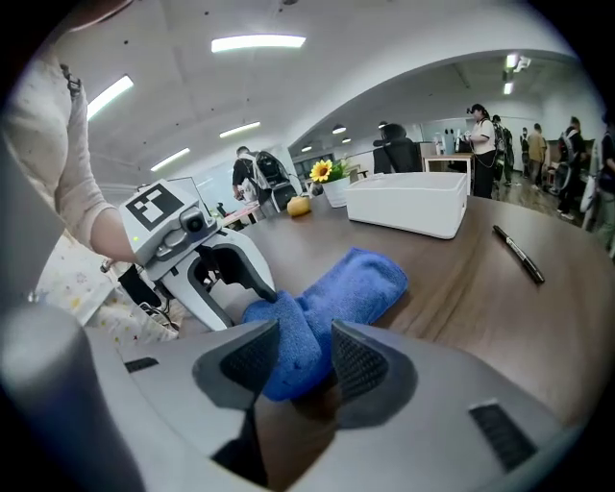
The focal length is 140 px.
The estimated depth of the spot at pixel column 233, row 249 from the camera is 16 centimetres.
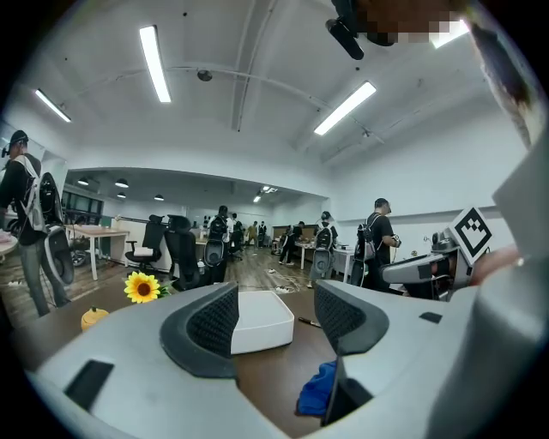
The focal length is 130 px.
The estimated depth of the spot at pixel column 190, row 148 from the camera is 227 centimetres.
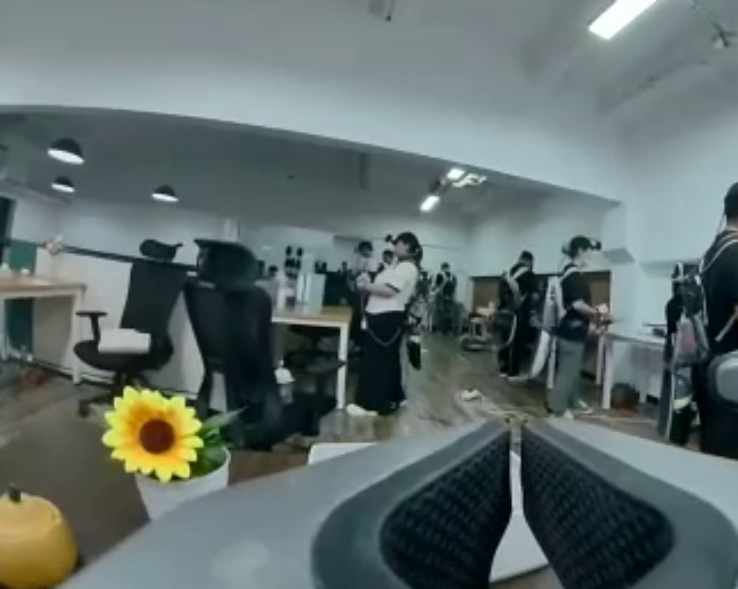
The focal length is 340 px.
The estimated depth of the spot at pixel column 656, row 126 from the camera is 229 centimetres.
